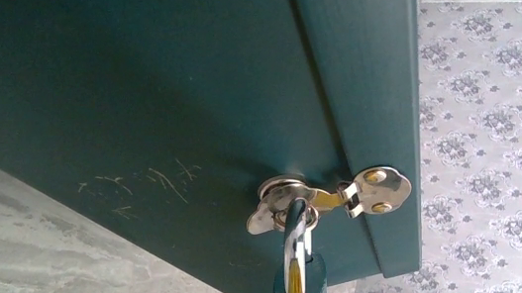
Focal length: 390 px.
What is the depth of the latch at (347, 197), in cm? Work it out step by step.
Real span ~ 3.6 cm
Opposite edges: (257, 206), (410, 191)
Span in the image = sqrt((410 - 257)**2 + (206 - 191)**2) = 154 px
Depth = focal length * real span / span in the image = 390 * 3.6 / 154 = 9.1 cm
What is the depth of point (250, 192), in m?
0.093
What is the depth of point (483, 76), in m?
0.681
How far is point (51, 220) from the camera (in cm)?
14.7
